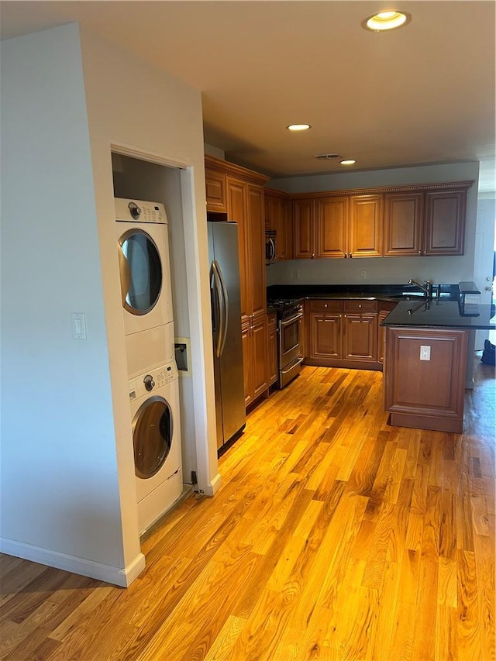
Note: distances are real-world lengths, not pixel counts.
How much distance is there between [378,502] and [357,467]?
0.48m

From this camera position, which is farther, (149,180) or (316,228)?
(316,228)

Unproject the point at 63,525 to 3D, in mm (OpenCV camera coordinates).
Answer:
(-920, 976, 2352)

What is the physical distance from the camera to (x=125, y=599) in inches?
85.8

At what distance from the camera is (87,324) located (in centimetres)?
210

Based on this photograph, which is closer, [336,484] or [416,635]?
[416,635]

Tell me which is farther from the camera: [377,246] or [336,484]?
[377,246]

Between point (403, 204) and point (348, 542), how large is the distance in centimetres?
435

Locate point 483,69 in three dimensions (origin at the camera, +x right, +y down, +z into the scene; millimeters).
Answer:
(1224, -1360, 2449)

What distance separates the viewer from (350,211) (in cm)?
599

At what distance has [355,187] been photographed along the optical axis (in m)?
6.20

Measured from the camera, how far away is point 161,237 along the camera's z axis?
8.82 ft

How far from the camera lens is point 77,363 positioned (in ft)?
7.11

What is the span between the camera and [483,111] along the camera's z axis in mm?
3279

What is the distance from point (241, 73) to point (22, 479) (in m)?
2.37

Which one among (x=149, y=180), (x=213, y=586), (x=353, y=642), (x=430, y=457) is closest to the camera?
(x=353, y=642)

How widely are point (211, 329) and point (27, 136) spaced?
1.45 meters

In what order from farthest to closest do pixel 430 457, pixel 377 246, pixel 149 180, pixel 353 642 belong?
pixel 377 246 > pixel 430 457 > pixel 149 180 > pixel 353 642

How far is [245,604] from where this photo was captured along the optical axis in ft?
7.00

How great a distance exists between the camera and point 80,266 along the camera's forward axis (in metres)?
2.06

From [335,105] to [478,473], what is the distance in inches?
105

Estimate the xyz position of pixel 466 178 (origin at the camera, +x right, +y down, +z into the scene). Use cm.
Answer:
(265, -184, 571)

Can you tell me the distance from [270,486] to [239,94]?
248 centimetres
